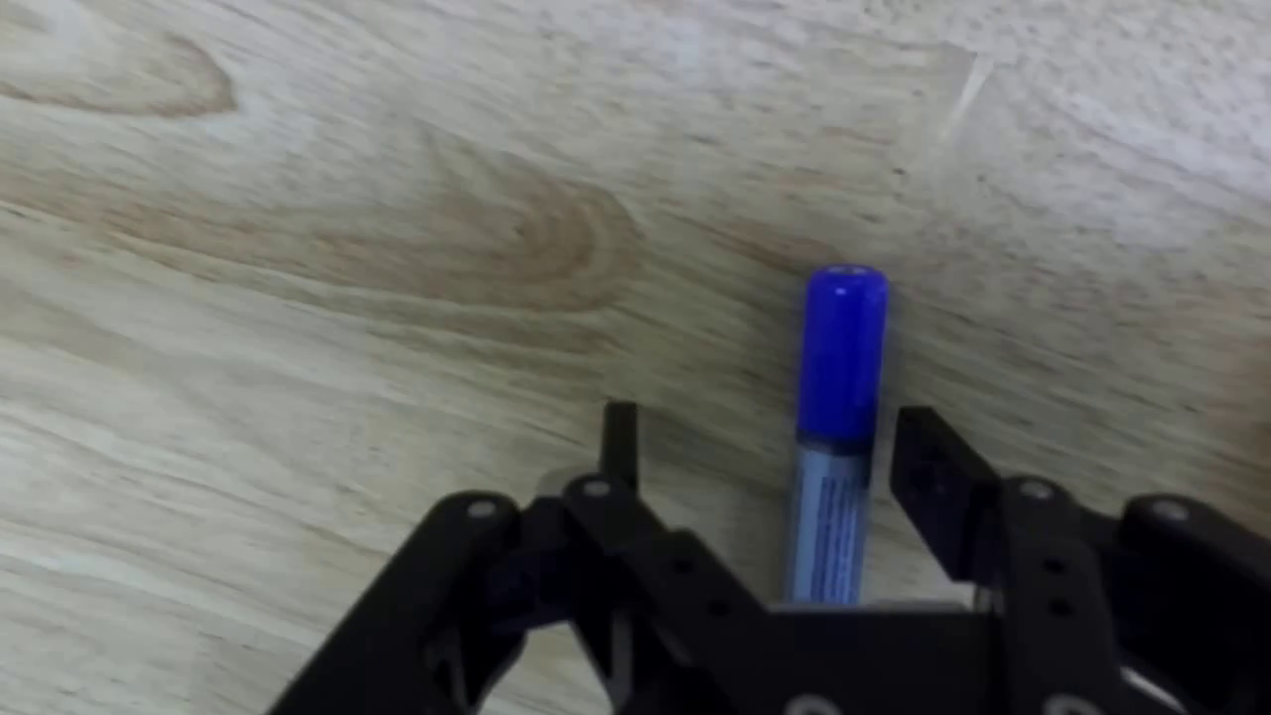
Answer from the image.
[INFO] the shiny blue plastic cap at x=845, y=316 width, estimated: 1.7 centimetres
[INFO] the shiny blue plastic cap at x=845, y=316 span: 3.9 centimetres
